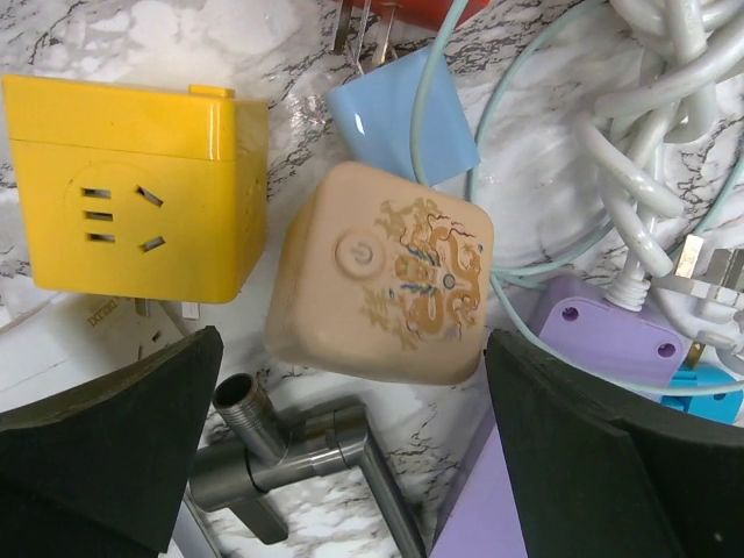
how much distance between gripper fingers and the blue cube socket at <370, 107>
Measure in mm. about 76 millimetres
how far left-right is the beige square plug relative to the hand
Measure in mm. right: 8 millimetres
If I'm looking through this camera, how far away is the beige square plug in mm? about 121 millimetres
